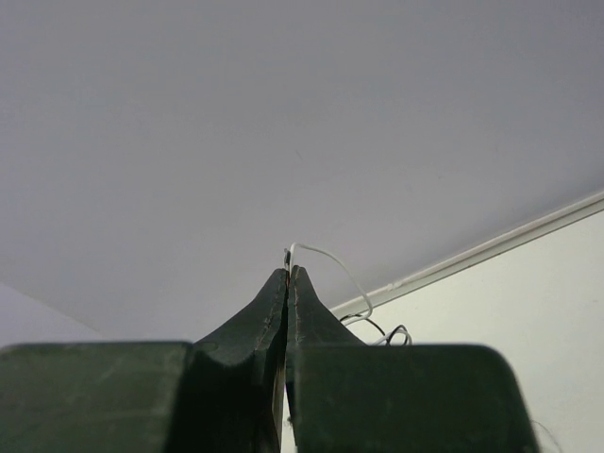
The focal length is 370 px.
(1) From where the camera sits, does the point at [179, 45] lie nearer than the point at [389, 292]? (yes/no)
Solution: Yes.
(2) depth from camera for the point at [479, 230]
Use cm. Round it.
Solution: That's 63 cm.
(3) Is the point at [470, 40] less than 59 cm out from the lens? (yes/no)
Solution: Yes.
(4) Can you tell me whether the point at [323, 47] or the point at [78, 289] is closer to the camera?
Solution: The point at [323, 47] is in front.
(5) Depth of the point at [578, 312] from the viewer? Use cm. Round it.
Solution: Close to 48 cm.
